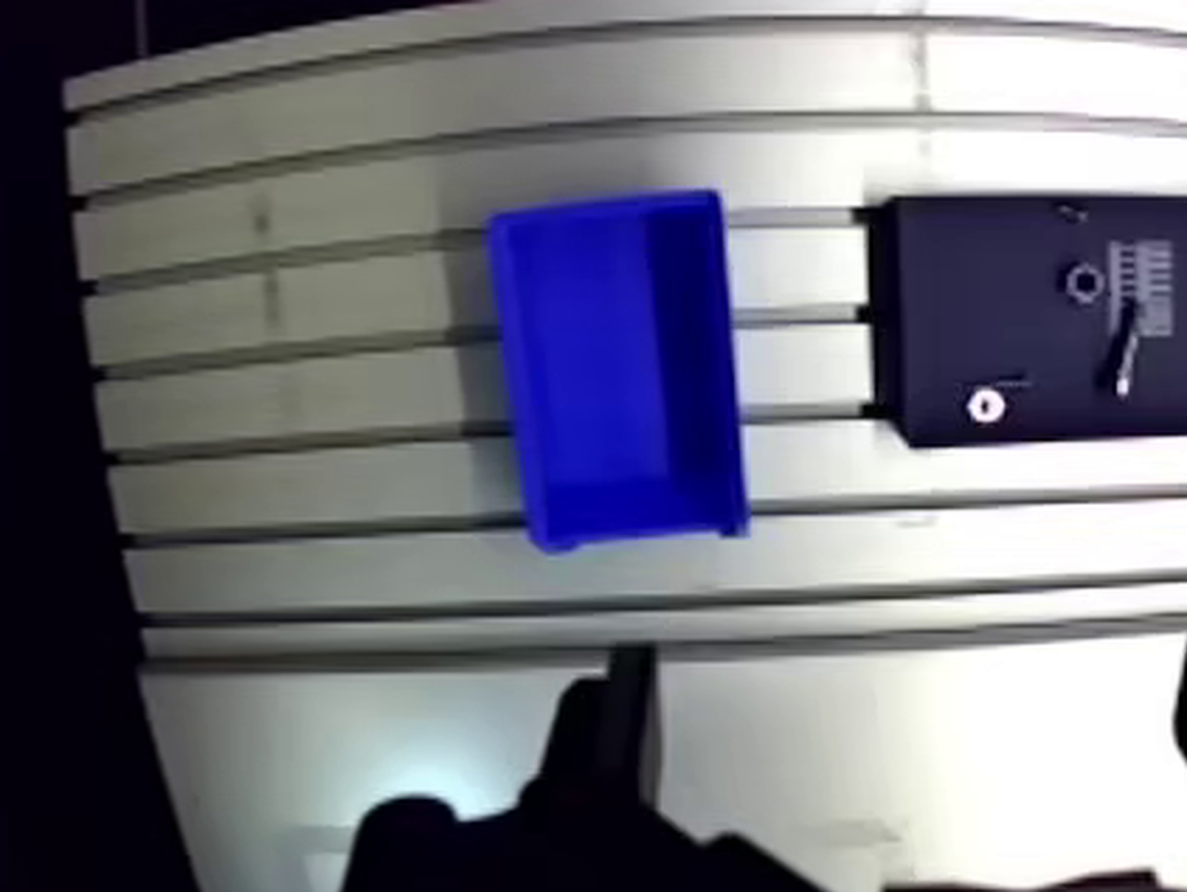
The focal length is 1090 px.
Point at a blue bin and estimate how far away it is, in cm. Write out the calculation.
Pixel: (614, 367)
Edges: (508, 381), (735, 360)
Size in the image = sqrt((735 - 508)^2 + (381 - 360)^2) = 228 px
Real size: about 10.2 cm
Depth = focal length * real size / size in the image = 1090 * 10.2 / 228 = 48.8 cm
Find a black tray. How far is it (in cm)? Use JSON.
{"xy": [952, 265], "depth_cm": 52.3}
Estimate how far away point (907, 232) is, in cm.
49.5
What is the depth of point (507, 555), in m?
0.57
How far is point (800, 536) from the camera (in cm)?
57.2
